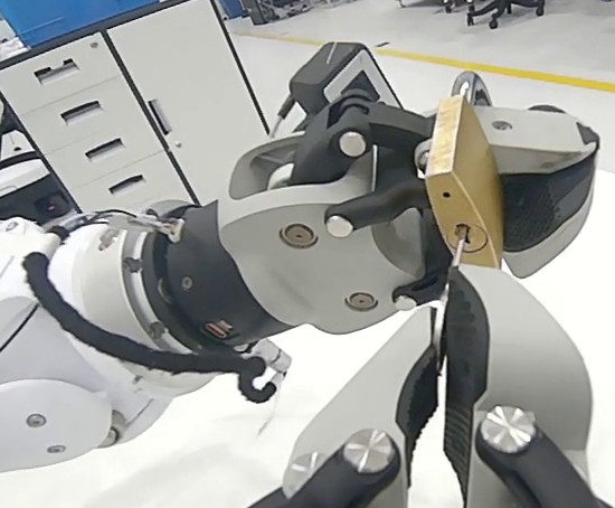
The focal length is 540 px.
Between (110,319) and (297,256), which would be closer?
(297,256)

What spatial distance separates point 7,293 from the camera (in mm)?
215

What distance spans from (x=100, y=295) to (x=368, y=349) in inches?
9.15

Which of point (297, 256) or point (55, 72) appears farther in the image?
point (55, 72)

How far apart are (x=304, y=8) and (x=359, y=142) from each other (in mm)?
6484

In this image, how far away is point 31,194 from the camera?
250.0 centimetres

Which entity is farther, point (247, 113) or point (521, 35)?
point (521, 35)

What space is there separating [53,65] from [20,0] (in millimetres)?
208

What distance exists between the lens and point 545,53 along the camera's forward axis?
2.907 metres

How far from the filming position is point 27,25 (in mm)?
1656

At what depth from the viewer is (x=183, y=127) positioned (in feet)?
5.939

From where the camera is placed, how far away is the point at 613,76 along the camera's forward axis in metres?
2.321

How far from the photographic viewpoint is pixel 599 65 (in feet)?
8.145

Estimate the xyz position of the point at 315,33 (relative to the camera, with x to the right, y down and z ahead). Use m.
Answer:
(0.114, -2.090, 5.148)

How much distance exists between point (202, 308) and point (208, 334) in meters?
0.013

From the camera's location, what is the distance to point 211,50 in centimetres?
177.3

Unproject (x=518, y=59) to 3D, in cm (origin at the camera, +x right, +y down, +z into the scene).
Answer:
(122.1, -114.7, 297.1)
